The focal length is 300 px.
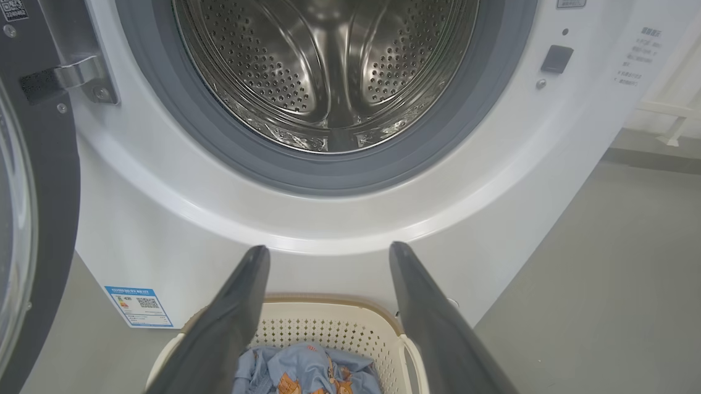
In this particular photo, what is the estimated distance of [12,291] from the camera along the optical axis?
0.423 ft

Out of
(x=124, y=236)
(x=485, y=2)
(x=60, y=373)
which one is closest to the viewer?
(x=485, y=2)

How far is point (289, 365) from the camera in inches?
16.12

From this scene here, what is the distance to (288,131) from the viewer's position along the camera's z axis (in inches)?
14.79

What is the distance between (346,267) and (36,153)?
1.037 ft

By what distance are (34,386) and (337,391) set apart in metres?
0.443

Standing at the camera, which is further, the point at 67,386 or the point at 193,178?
the point at 67,386

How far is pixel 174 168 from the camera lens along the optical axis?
298 millimetres

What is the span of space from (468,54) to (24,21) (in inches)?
13.29

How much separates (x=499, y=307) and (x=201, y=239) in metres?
0.562

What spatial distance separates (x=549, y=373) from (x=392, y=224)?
41.6cm

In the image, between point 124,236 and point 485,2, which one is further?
point 124,236

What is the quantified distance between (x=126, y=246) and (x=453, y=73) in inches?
16.02

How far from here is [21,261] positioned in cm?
12.8

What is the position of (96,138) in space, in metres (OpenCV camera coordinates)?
(-0.233, -0.054, 0.258)

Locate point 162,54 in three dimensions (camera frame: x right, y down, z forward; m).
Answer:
(-0.153, -0.117, 0.234)

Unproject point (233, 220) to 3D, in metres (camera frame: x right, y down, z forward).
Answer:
(-0.136, 0.027, 0.343)

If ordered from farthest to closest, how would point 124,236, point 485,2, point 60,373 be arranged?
point 60,373, point 124,236, point 485,2

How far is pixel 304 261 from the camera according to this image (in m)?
0.378

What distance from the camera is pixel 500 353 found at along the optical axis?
52.4 centimetres

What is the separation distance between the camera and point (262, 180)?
0.320 metres

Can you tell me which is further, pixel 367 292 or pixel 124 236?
pixel 367 292

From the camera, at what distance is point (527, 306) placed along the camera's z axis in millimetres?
616
